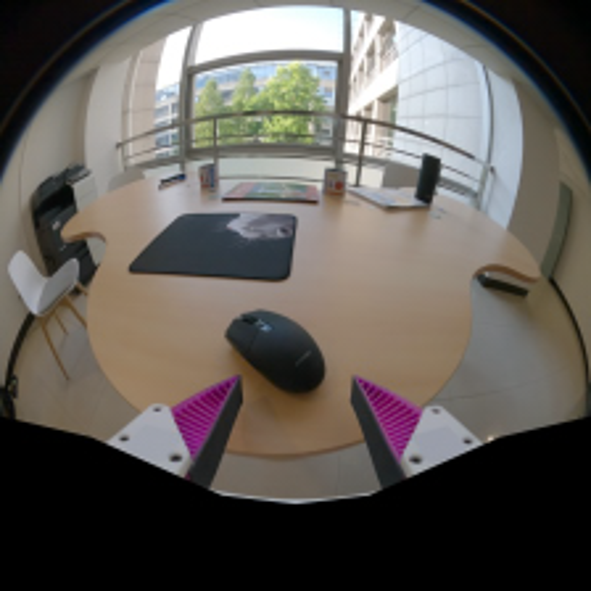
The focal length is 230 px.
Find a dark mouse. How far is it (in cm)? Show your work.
Position in the image: (275, 346)
Edge pixels: (259, 368), (300, 327)
Apparent size = √((300 - 259)² + (368 - 327)²) = 58 px
Real size ≈ 5.4 cm
Depth = focal length · real size / apparent size = 230 · 5.4 / 58 = 21.4 cm
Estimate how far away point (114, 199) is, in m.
0.766
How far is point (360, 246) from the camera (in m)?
0.422
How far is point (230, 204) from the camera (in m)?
0.572
